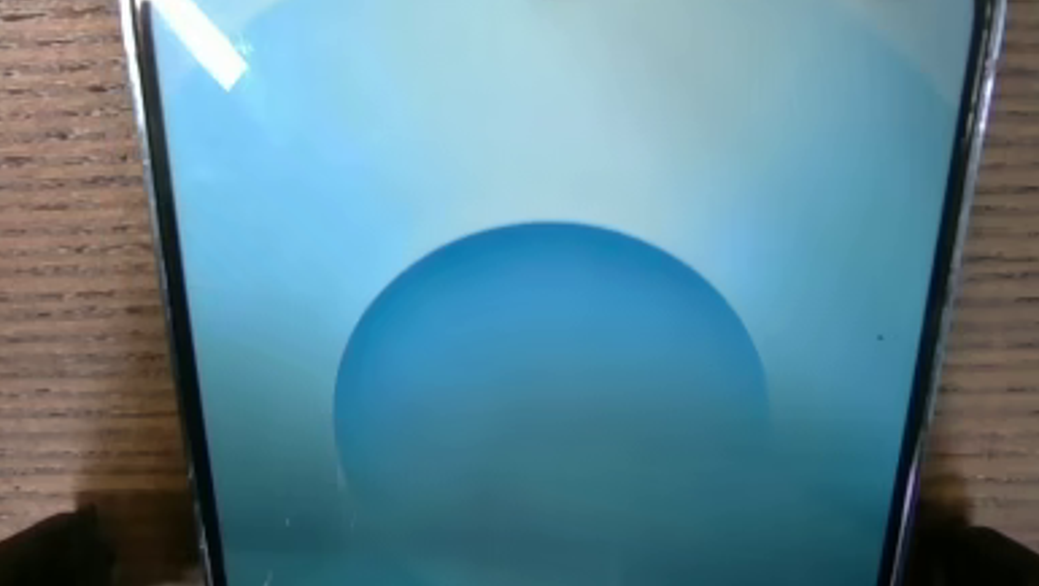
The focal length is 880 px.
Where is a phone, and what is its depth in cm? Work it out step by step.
Location: (565, 133)
Edge pixels: (168, 318), (943, 318)
Span in the image = 943 - 168 = 775 px
True span ~ 7.4 cm
Distance = focal length * true span / span in the image = 880 * 7.4 / 775 = 8.4 cm
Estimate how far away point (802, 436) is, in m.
0.09
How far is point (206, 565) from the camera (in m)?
0.09
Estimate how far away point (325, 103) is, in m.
0.08
